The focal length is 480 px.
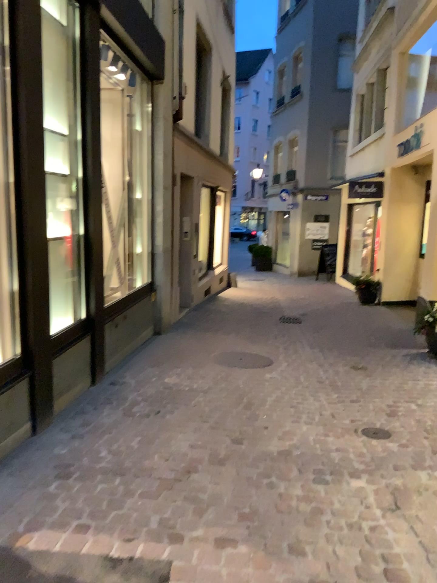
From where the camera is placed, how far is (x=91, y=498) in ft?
7.75

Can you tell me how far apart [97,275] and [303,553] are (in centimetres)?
271

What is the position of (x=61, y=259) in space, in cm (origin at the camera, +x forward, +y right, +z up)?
(330, -107, 17)

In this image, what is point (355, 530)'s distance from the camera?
2.22 metres

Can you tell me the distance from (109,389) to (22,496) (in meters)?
1.67

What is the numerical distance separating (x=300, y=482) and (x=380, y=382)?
2.00m

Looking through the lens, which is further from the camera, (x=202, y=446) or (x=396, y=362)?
(x=396, y=362)

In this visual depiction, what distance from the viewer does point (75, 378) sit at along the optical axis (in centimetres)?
388

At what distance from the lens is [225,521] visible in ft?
7.33

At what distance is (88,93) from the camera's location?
12.6 feet

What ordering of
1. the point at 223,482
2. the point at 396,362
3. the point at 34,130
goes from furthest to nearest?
the point at 396,362
the point at 34,130
the point at 223,482

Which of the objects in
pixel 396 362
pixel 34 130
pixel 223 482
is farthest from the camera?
pixel 396 362

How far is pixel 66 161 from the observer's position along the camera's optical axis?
3.40 metres

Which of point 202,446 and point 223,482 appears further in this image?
point 202,446

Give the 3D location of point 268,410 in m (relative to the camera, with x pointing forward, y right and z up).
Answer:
(3.73, 0.39, -0.96)

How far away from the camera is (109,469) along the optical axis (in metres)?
2.67

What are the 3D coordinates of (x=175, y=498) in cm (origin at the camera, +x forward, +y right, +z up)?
(241, -21, -106)

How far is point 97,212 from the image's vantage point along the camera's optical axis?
13.4ft

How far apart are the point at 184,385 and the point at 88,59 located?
9.18 feet

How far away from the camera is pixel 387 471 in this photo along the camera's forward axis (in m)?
2.81

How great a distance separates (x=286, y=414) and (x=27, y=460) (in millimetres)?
1850

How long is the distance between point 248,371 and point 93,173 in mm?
2308
